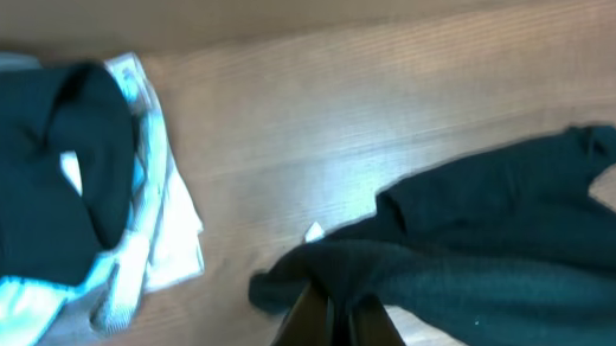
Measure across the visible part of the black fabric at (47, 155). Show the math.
Actual size ≈ 16.5 cm
Edge pixels: (47, 69), (47, 280)
Size in pixels = 280 - 69 = 211 px
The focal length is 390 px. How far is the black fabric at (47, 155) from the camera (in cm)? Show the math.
Depth = focal length * actual size / size in pixels = 390 * 16.5 / 211 = 30.5 cm
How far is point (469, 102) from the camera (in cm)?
49.0
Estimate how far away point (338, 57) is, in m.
0.487
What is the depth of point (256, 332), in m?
0.399
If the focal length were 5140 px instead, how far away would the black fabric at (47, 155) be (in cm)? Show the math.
Depth = focal length * actual size / size in pixels = 5140 * 16.5 / 211 = 401.9 cm
